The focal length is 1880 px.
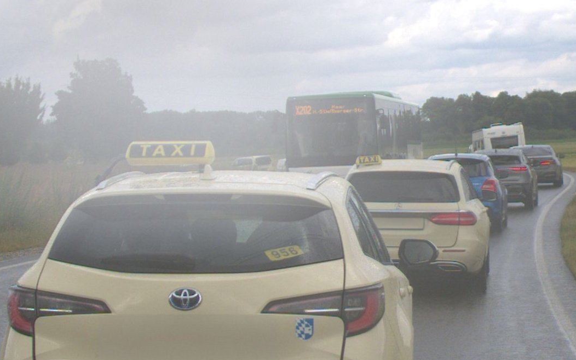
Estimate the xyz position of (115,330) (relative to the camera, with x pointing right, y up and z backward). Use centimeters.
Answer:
(-66, -57, -720)

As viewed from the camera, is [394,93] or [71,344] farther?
[394,93]

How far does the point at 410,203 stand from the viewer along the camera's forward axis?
19.6 m

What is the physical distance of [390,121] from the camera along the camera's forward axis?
52.1 metres

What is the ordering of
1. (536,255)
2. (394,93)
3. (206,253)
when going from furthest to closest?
(394,93) → (536,255) → (206,253)

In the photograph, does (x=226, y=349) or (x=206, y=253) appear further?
(x=206, y=253)

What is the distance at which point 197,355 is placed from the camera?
23.5ft

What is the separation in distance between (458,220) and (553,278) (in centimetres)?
343

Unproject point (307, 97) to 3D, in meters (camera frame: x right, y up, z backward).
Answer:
(0.53, 2.24, -51.17)

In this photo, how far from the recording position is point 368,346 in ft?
23.5

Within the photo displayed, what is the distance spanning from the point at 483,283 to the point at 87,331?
1364 cm

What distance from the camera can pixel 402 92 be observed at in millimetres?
55574

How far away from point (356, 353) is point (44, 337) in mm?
1207

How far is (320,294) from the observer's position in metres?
7.25

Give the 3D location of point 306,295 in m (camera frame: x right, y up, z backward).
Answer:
(0.07, -0.44, -7.23)

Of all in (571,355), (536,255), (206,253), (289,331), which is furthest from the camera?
(536,255)

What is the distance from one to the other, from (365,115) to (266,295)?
43.9 meters

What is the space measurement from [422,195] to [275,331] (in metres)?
12.7

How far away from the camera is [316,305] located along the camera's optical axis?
23.6 ft

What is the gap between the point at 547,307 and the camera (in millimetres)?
18550

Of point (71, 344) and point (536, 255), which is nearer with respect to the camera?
point (71, 344)

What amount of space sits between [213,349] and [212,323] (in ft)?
0.35

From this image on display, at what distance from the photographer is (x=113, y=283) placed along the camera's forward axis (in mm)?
7277
